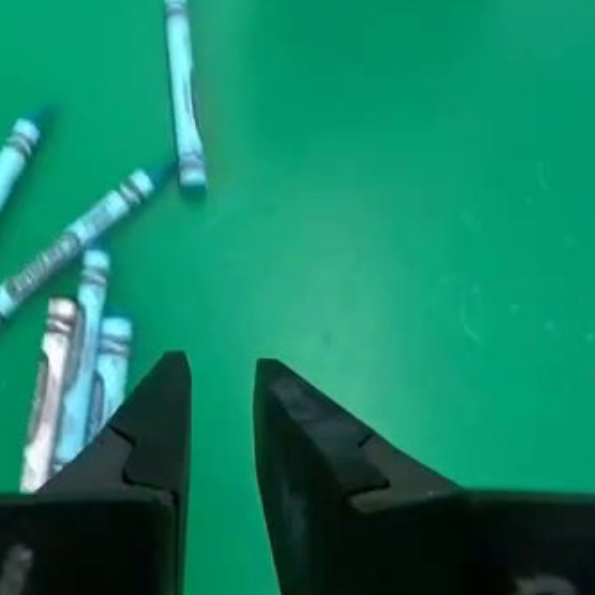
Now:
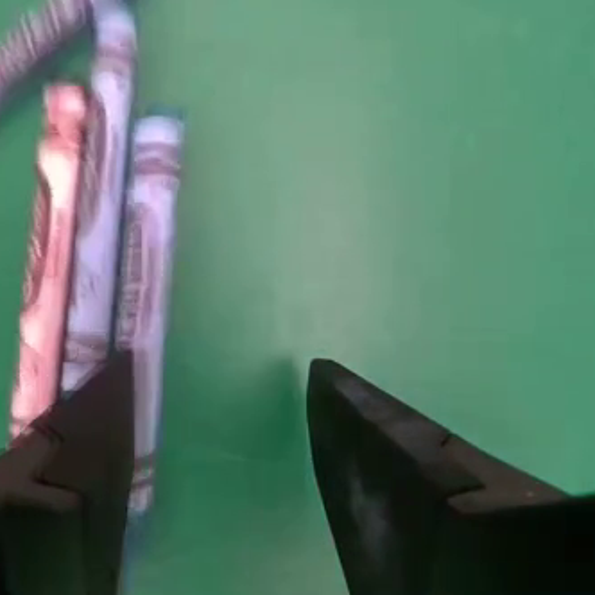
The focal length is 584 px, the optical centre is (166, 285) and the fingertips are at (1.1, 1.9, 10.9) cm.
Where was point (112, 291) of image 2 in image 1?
[84, 430]
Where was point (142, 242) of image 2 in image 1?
[105, 400]
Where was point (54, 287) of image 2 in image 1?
[48, 427]
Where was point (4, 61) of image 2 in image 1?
[24, 283]
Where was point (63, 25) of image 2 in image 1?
[63, 261]
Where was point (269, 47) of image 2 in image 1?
[195, 272]
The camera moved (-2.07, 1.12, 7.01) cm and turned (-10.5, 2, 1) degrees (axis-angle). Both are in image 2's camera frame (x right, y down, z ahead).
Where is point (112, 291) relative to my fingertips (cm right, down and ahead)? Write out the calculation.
In image 1: (84, 430)
Lens distortion: small
With the camera's turn undone = (84, 430) rotated by (10.5, -2, -1) degrees = (67, 322)
Parallax in x = 67 - 112 = -45 px
Pixels from centre = 67 - 166 = -99 px
Depth = (focal length · move right - pixels from centre · move ahead) / parallax = (584 · (-2.07) - (-99) · 7.01) / (-45) = (-1208.88 - (-693.99)) / (-45) = -514.89 / (-45) = 11.4 cm
Right of the camera = (x - centre x) · depth / focal length = (112 - 166) · 11.4 / 584 = -1.1 cm
Down from the camera = (y - centre y) · depth / focal length = (291 - 285) · 11.4 / 584 = 0.1 cm
Offset = (right, down, depth) - fingertips = (-1.1, 0.1, 11.4) - (1.1, 1.9, 10.9) = (-2.2, -1.8, 0.5) cm
Would closing now pinch that exact spot? maybe
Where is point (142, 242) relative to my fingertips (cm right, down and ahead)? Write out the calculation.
In image 1: (105, 400)
Lens distortion: small
With the camera's turn undone = (105, 400) rotated by (10.5, -2, -1) degrees = (87, 293)
Parallax in x = 87 - 142 = -55 px
Pixels from centre = 87 - 166 = -79 px
Depth = (focal length · move right - pixels from centre · move ahead) / parallax = (584 · (-2.07) - (-79) · 7.01) / (-55) = (-1208.88 - (-553.79)) / (-55) = -655.09 / (-55) = 11.9 cm
Right of the camera = (x - centre x) · depth / focal length = (142 - 166) · 11.9 / 584 = -0.5 cm
Down from the camera = (y - centre y) · depth / focal length = (242 - 285) · 11.9 / 584 = -0.9 cm
Offset = (right, down, depth) - fingertips = (-0.5, -0.9, 11.9) - (1.1, 1.9, 10.9) = (-1.6, -2.8, 1.0) cm
Would closing now pinch that exact spot? no
